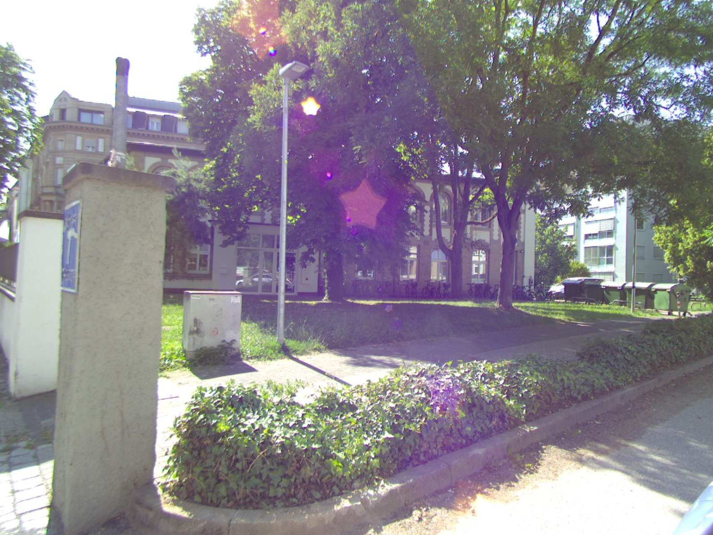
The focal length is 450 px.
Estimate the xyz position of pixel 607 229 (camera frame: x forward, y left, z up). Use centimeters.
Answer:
(5228, -2993, 439)

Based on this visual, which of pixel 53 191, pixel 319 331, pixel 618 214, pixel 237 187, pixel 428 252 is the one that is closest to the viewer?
pixel 319 331

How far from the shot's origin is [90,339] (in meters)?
7.33

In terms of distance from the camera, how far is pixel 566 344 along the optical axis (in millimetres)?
8717

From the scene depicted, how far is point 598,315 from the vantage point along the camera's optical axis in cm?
1536

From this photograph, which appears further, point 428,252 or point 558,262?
point 558,262

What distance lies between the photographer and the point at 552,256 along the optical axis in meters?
43.1

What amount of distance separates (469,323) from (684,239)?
3461cm

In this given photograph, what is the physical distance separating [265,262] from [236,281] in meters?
1.93

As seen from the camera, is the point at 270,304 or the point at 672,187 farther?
the point at 270,304

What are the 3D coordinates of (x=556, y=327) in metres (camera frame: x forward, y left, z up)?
(11.63, -5.27, -1.53)

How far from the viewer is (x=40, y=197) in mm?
47594

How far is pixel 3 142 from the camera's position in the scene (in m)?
22.7

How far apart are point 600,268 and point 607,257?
1.68 meters

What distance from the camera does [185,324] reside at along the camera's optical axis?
666 cm

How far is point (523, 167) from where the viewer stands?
12.7m

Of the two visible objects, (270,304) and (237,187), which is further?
(237,187)

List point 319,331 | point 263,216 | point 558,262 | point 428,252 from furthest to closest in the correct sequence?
point 558,262, point 428,252, point 263,216, point 319,331

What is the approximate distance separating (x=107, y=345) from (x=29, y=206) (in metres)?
65.7

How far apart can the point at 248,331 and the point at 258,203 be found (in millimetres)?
13382

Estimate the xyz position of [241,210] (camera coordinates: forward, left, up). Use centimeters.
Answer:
(2086, 536, 257)

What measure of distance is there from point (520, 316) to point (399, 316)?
406cm

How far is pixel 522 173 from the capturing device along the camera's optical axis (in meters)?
12.1
